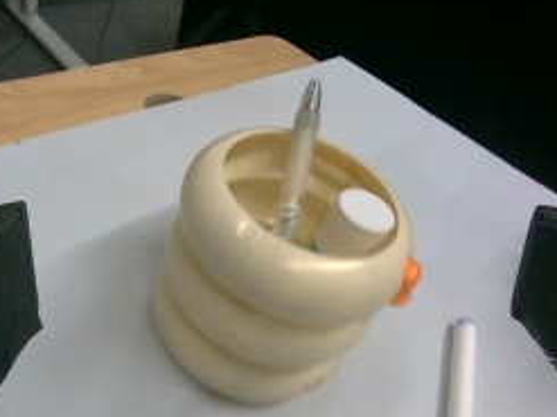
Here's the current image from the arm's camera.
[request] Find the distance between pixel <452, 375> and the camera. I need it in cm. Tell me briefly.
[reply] Pixel <452, 375> has a depth from the camera of 28.5 cm.
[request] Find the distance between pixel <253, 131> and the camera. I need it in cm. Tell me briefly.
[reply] Pixel <253, 131> has a depth from the camera of 22.5 cm.
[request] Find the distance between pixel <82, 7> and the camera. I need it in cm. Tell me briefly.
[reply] Pixel <82, 7> has a depth from the camera of 183.2 cm.
